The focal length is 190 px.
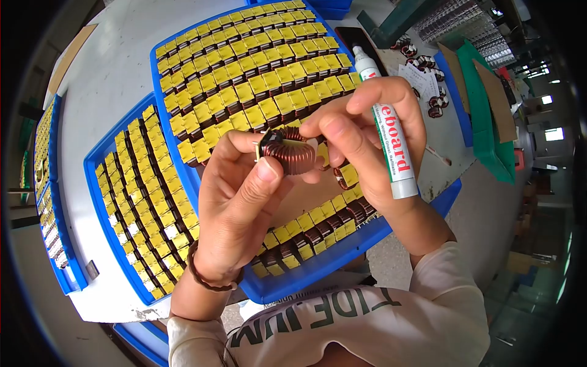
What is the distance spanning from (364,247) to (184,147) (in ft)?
0.85

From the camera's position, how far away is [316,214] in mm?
265

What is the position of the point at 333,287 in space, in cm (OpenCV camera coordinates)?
(7.1, 21.0, 33.6)

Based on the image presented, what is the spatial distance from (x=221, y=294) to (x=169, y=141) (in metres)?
0.19

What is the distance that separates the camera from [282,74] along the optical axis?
0.21 m

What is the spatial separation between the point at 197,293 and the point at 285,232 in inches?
5.73

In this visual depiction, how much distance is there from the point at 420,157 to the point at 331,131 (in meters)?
0.07

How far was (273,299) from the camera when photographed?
210 mm

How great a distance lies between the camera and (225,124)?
19.9cm

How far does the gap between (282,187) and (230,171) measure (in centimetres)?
4.9

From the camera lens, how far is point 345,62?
9.01 inches

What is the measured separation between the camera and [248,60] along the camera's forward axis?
0.20 m

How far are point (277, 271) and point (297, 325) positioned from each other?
0.09 m

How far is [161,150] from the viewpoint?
0.728ft

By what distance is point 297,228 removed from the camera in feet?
0.86

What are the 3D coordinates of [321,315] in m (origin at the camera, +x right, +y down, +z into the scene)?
(0.029, 0.164, 0.193)

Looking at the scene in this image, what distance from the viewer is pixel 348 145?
0.11 m

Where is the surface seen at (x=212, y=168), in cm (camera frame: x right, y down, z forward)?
(-6.4, -1.1, 13.1)
